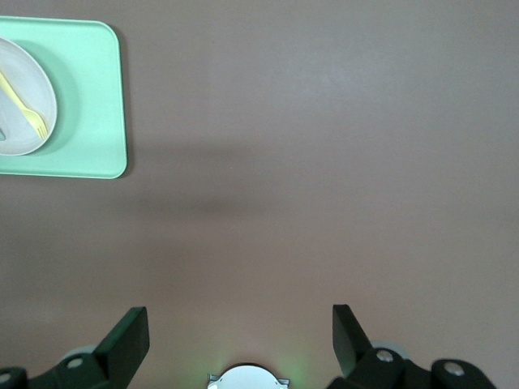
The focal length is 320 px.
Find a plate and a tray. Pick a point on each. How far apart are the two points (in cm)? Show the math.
Plate: at (20, 130), depth ≈ 57.0 cm
Tray: at (90, 106), depth ≈ 55.5 cm
Offset across the image ≈ 14.3 cm
Depth offset = 57.0 − 55.5 = 1.5 cm
Straight-line distance = √(offset across the image² + depth offset²) = √(14.3² + 1.5²) = 14.4 cm
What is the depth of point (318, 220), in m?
0.605
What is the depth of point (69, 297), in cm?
67.4
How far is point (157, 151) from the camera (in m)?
0.577
